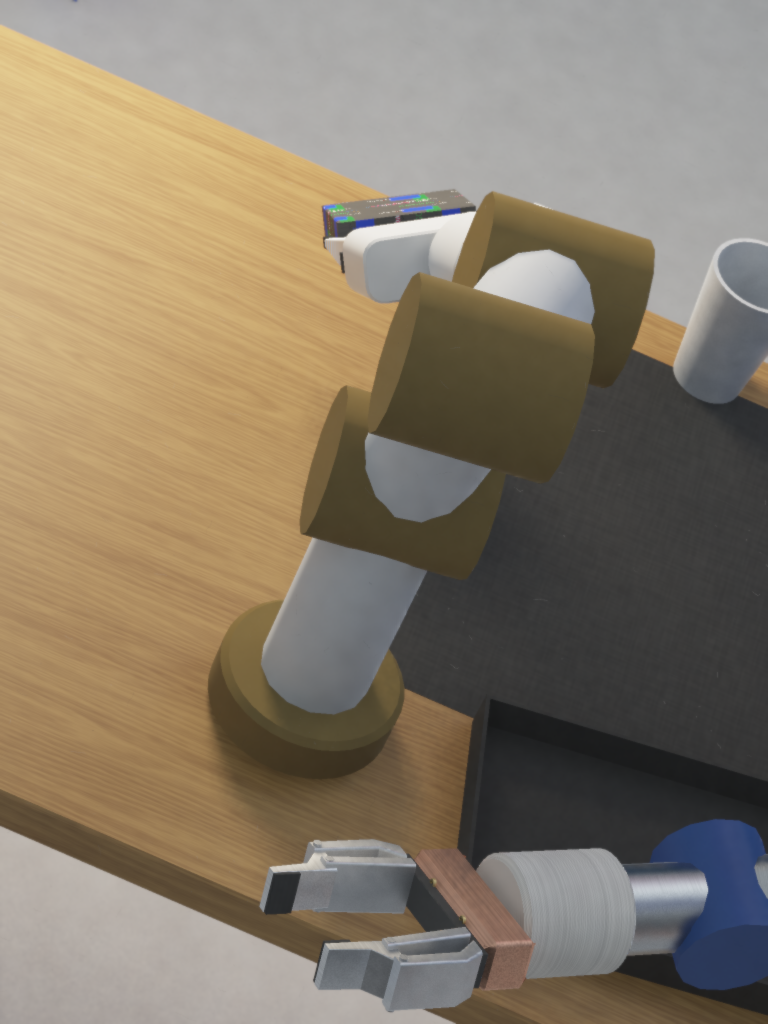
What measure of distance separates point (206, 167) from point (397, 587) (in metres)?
0.509

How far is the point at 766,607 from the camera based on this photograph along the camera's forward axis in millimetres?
2203

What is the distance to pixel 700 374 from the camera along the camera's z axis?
229.9cm

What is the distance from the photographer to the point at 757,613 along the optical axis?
2.197 metres

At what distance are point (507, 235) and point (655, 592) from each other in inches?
15.91

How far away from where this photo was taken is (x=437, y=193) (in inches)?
85.89

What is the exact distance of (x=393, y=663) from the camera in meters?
2.023

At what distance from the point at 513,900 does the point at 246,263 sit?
0.661 meters

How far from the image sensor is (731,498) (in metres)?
2.260

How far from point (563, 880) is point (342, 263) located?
1.534 ft

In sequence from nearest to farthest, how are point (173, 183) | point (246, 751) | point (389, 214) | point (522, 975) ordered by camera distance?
point (522, 975) < point (246, 751) < point (389, 214) < point (173, 183)

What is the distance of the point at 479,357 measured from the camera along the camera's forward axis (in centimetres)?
170.7

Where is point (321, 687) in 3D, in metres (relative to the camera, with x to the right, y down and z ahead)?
(-0.035, 0.099, 1.962)

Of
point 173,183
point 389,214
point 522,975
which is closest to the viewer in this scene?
point 522,975

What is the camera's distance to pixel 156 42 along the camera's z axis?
3530 mm

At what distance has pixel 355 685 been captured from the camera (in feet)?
6.459

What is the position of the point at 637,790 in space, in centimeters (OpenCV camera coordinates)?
(15.1, 16.6, 206.1)

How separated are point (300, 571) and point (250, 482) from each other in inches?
7.95

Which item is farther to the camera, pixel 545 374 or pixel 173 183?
pixel 173 183

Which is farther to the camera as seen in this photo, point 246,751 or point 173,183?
point 173,183

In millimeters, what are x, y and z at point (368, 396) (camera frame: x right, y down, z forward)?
(-8, -62, 1867)

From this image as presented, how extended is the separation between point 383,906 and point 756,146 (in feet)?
6.905

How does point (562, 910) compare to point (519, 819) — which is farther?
point (519, 819)
